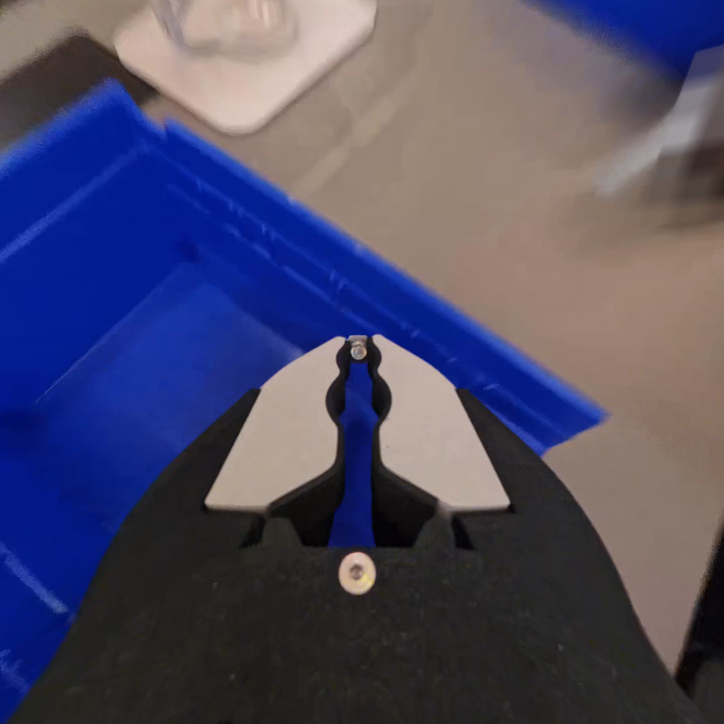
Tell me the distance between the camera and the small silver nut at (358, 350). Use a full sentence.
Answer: The small silver nut at (358, 350) lies at roughly 12.7 centimetres from the camera.
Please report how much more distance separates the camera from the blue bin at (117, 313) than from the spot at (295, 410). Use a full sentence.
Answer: Seen from the camera, the blue bin at (117, 313) lies further off than the spot at (295, 410) by about 13.1 centimetres.
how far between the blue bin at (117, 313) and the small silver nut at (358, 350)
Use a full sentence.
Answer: The estimated distance from the small silver nut at (358, 350) to the blue bin at (117, 313) is 19.7 centimetres.
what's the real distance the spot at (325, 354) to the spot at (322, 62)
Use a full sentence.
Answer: Between the spot at (325, 354) and the spot at (322, 62), the distance is 34.9 centimetres.
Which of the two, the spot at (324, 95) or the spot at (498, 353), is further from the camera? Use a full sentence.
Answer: In terms of distance to the camera, between the spot at (324, 95) and the spot at (498, 353) the larger belongs to the spot at (324, 95).
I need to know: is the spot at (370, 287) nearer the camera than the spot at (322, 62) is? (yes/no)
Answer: yes
